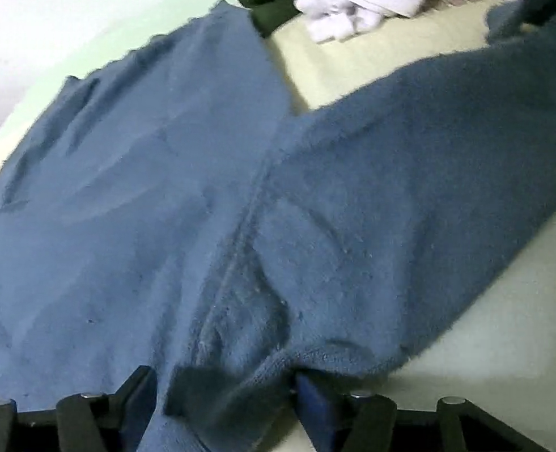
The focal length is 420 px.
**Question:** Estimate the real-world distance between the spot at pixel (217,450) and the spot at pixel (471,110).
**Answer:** I get 18.3 centimeters.

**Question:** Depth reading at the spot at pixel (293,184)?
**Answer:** Its depth is about 19.6 centimeters.

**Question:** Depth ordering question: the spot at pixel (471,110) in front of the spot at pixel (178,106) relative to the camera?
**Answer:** Yes

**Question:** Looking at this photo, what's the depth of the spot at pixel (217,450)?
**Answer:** Maybe 13.1 centimeters.

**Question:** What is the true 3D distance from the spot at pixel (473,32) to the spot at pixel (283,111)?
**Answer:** Just about 17.2 centimeters.

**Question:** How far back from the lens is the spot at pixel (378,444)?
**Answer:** 7.2 centimeters, roughly.

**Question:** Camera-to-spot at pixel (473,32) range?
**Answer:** It's roughly 28.3 centimeters from the lens.

